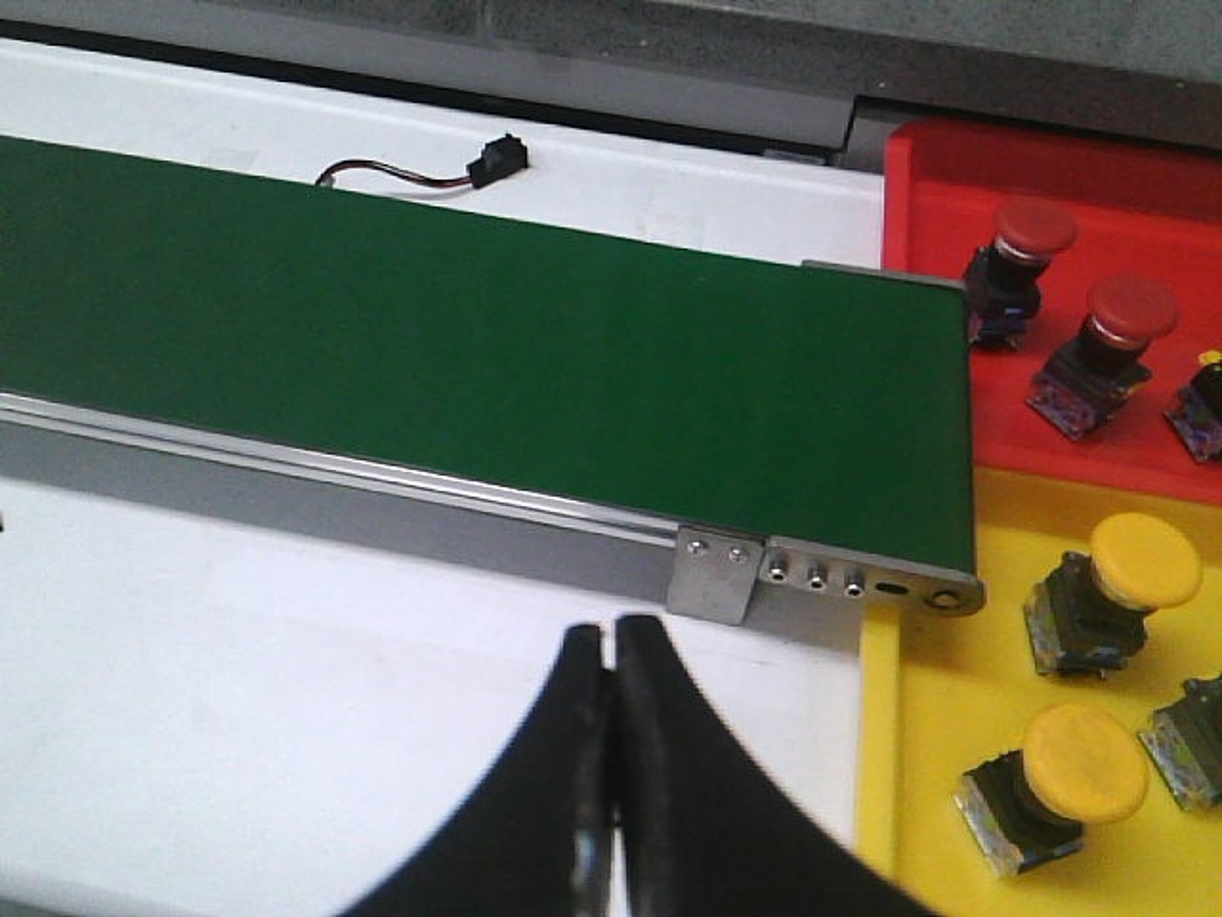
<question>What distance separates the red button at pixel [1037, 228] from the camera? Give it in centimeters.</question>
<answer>About 44.6 centimeters.</answer>
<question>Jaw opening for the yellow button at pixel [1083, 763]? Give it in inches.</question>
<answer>Roughly 1.5 inches.</answer>
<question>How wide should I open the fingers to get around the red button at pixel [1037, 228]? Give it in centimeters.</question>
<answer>I'd put it at 3.8 centimeters.</answer>
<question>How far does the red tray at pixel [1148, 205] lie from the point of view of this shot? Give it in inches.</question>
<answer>Maybe 22.2 inches.</answer>
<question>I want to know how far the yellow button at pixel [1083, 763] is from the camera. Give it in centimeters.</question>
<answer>29.7 centimeters or so.</answer>
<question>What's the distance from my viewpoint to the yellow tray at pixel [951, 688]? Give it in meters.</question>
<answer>I'd say 0.391 meters.</answer>
